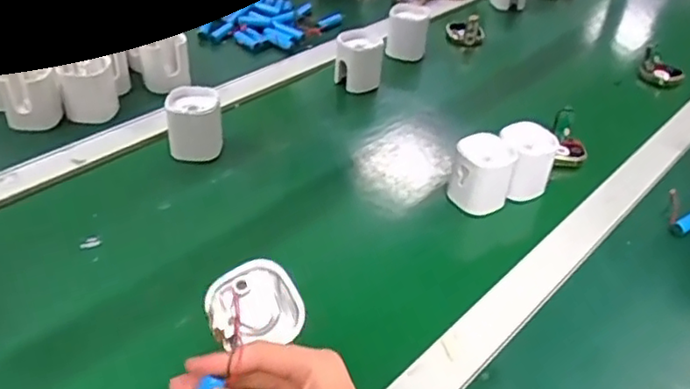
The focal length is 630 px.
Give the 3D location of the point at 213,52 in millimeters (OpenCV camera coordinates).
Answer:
(-195, -211, 940)

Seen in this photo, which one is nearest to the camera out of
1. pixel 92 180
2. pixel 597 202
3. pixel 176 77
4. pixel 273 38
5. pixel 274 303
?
pixel 274 303

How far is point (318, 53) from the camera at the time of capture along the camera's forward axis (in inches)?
37.27

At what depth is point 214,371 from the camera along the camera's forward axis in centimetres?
36.5

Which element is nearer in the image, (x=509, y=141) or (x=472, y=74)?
(x=509, y=141)

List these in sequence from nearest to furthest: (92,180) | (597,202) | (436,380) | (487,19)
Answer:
(436,380) < (92,180) < (597,202) < (487,19)

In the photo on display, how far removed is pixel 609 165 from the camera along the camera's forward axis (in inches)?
30.81

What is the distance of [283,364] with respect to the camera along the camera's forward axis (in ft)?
1.199

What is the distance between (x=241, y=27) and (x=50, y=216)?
0.467 meters

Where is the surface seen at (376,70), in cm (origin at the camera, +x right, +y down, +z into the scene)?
(4.3, -16.9, 86.8)

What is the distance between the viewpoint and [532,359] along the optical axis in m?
0.514

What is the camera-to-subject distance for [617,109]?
880mm

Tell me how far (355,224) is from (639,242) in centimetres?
28.9

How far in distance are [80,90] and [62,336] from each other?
0.332 metres

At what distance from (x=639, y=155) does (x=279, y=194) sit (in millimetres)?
458

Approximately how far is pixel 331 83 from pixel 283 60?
89mm

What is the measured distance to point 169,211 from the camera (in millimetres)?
636

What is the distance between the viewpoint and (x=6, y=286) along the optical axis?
1.781 ft

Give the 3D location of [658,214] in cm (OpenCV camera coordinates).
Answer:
(33.6, 2.1, 67.9)

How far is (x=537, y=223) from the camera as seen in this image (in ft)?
2.339

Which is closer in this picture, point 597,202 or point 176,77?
point 597,202

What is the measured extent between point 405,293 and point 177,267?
0.238m

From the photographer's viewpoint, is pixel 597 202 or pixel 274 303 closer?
pixel 274 303
